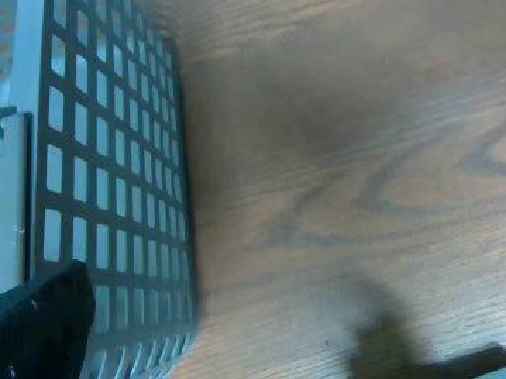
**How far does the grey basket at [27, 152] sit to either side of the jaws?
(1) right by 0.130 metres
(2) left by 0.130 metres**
2

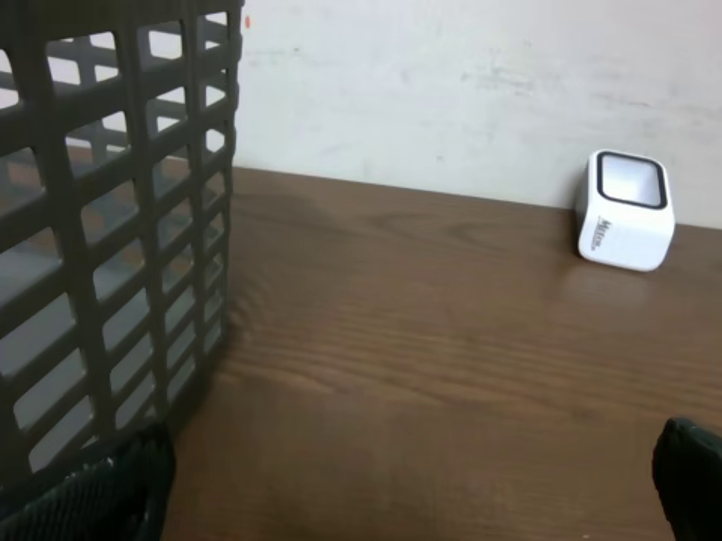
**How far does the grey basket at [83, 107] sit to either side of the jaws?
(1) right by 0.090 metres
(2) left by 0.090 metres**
2

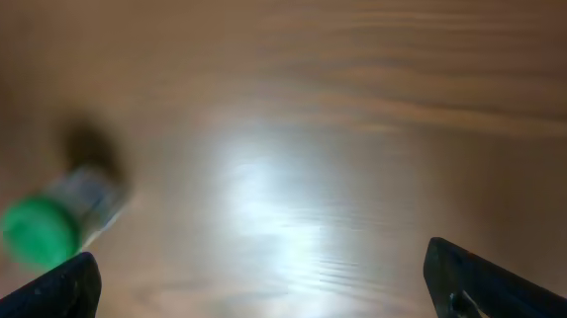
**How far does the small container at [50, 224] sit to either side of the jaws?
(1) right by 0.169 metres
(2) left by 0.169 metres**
2

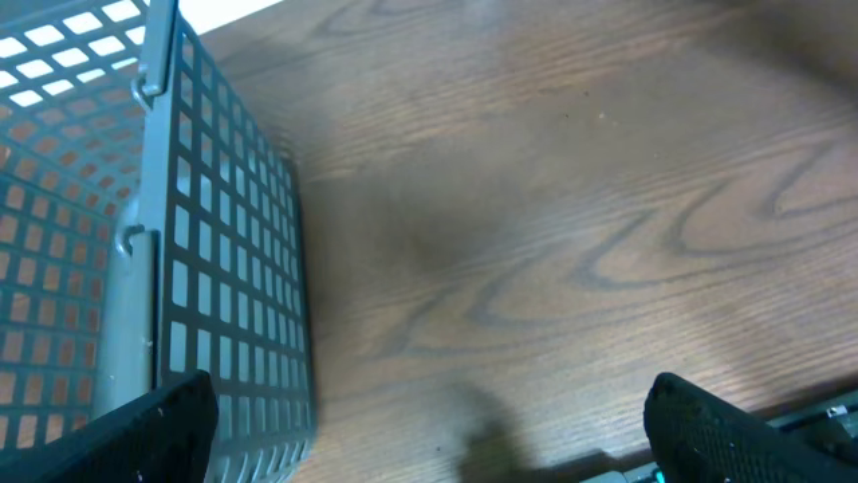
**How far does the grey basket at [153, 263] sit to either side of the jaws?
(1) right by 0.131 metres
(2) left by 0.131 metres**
2

